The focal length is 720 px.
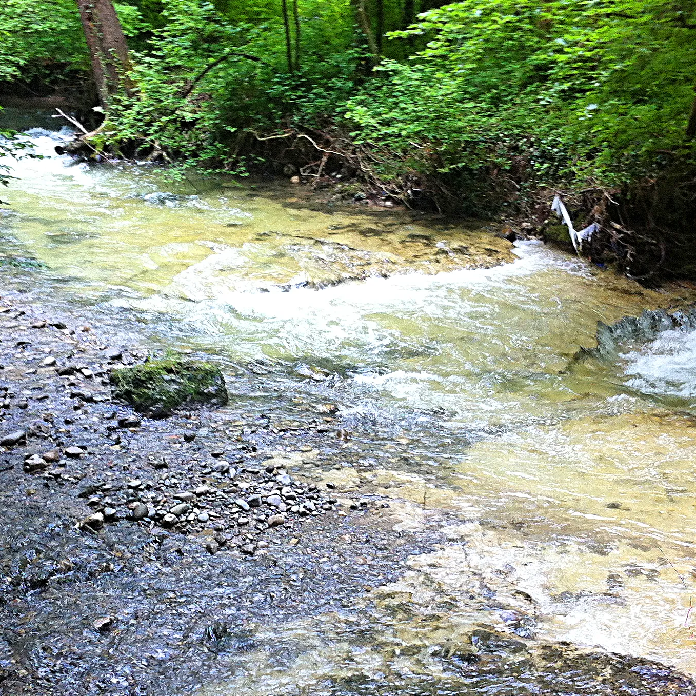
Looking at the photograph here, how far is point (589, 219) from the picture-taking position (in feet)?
35.3

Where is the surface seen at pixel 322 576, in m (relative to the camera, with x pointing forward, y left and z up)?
(3.95, 0.14, -1.27)

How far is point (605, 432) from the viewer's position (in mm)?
5927

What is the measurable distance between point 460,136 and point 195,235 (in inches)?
181

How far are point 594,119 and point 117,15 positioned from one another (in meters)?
9.97

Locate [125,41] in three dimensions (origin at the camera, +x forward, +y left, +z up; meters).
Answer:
(15.07, 4.58, 6.29)

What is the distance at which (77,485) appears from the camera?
14.8 ft

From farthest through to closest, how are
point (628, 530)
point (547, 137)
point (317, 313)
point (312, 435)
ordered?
point (547, 137) > point (317, 313) > point (312, 435) > point (628, 530)

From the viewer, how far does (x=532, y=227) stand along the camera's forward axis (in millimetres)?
11672

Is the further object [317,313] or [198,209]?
[198,209]

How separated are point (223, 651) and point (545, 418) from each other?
3.75m

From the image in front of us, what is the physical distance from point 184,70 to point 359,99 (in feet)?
12.5

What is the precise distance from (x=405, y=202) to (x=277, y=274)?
431cm

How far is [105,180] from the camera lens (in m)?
13.3

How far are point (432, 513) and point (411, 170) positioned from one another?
8.85 metres

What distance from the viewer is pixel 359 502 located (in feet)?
15.5

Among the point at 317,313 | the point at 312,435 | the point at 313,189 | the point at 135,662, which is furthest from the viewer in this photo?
the point at 313,189

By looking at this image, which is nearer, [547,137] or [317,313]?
[317,313]

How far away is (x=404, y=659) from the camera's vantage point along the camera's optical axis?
3.30 m

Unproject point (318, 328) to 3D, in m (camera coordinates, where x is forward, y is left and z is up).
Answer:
(7.88, 0.32, 0.21)

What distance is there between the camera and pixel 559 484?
16.6 ft

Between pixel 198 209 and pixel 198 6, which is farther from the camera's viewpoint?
pixel 198 6

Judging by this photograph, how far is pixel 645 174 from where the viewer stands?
10244mm
